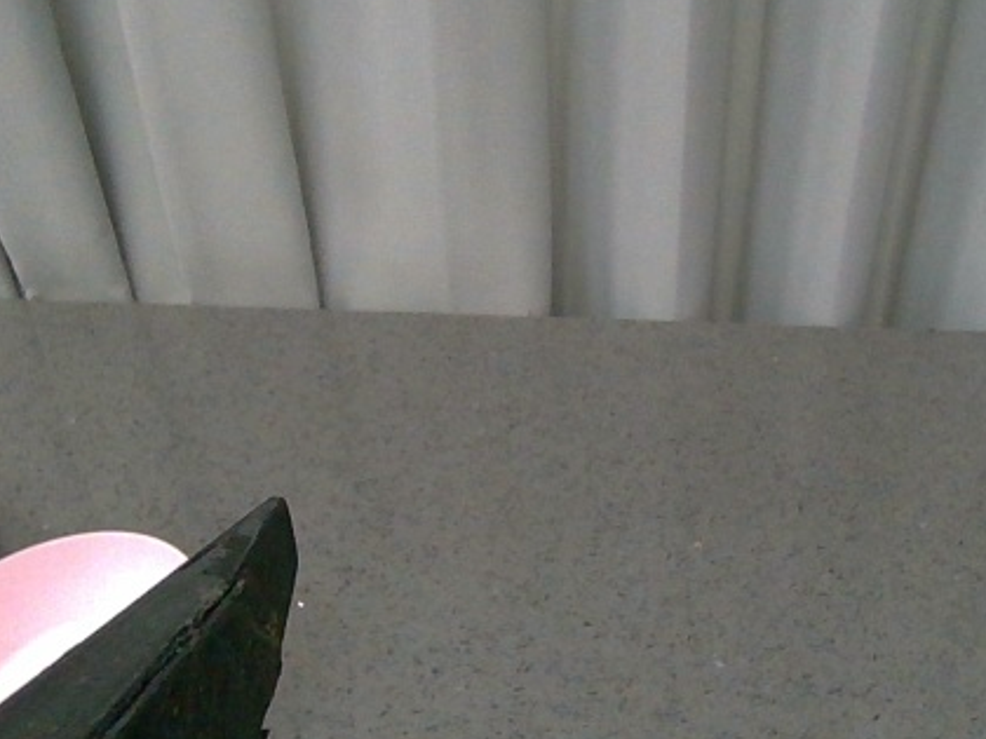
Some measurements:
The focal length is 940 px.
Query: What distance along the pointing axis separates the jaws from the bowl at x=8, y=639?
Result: The bowl at x=8, y=639: 21 cm.
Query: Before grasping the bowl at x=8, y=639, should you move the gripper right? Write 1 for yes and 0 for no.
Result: 0
